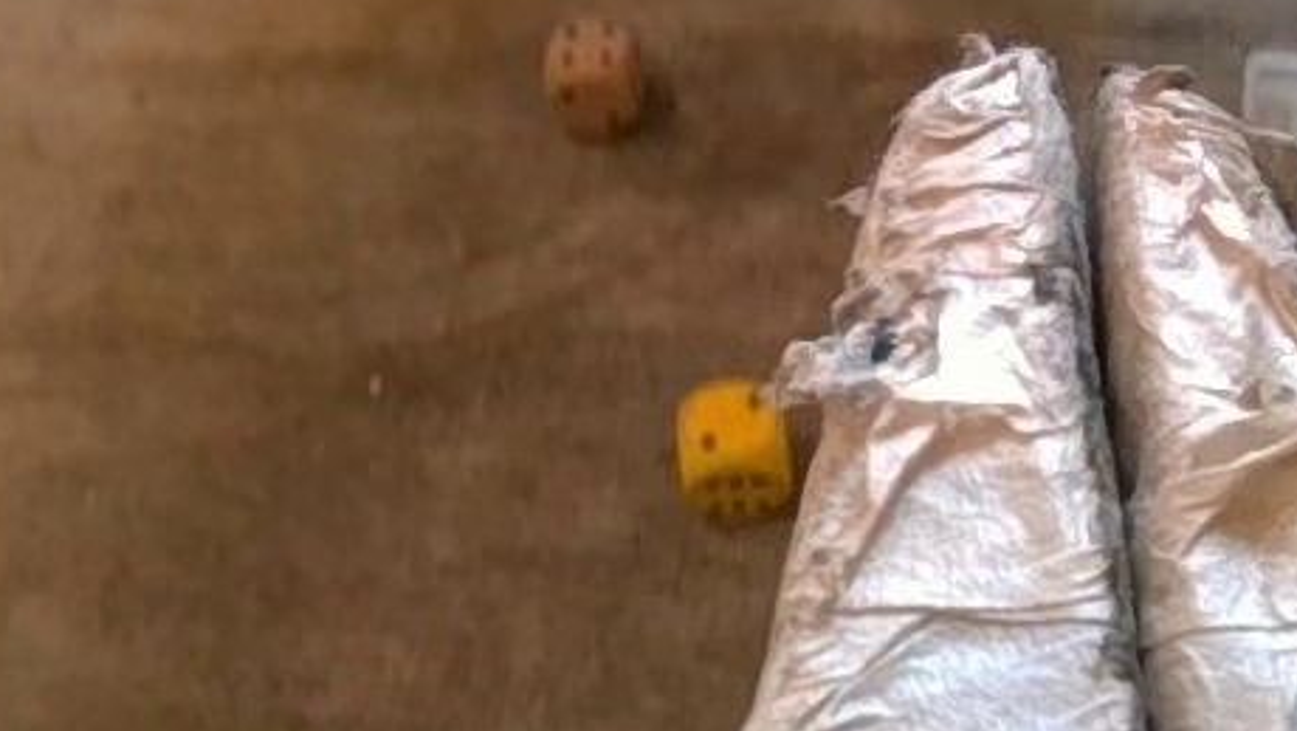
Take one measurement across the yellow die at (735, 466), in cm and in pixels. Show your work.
Physical span ≈ 6.8 cm
Edges: (727, 379), (741, 522)
Apparent span = √((741 − 727)² + (522 − 379)²) = 144 px
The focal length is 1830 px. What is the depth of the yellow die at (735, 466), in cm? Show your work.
Depth = focal length × physical span ÷ apparent span = 1830 × 6.8 ÷ 144 = 86.4 cm
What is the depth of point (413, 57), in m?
1.10
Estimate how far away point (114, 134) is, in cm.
105.6
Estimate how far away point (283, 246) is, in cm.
99.8
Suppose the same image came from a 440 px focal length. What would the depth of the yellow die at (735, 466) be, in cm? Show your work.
Depth = focal length × physical span ÷ apparent span = 440 × 6.8 ÷ 144 = 20.8 cm
